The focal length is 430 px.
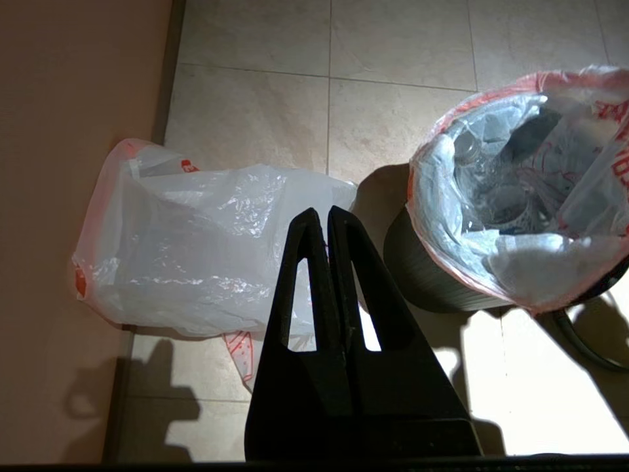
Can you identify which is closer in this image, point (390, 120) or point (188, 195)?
point (188, 195)

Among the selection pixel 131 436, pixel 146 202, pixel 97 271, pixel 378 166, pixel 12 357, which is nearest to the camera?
pixel 12 357

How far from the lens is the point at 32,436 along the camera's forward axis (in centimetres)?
37.1

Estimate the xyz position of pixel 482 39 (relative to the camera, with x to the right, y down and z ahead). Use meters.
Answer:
(0.382, -0.452, 1.018)

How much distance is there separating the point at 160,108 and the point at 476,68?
2.255 feet

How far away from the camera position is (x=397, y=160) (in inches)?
33.92

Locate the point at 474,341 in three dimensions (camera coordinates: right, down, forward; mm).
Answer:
(271, 182, 754)

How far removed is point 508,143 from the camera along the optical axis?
578mm

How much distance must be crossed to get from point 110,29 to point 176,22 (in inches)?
15.81

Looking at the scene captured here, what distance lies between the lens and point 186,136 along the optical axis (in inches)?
31.89

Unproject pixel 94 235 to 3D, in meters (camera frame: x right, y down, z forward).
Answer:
(-0.227, -0.001, 0.425)

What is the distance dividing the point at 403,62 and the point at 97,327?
0.80m

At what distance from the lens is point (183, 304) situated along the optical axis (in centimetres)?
44.3

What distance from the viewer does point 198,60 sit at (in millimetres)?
868

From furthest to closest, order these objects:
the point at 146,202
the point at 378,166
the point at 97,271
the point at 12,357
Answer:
the point at 378,166
the point at 146,202
the point at 97,271
the point at 12,357

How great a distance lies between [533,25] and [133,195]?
1027 mm

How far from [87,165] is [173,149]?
36.3 cm

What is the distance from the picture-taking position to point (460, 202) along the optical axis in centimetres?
50.6

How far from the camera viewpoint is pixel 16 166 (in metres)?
0.31

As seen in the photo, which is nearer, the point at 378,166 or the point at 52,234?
the point at 52,234

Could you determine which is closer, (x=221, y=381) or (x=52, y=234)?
(x=52, y=234)

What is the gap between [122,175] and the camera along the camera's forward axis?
19.90 inches

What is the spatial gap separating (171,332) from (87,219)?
319mm
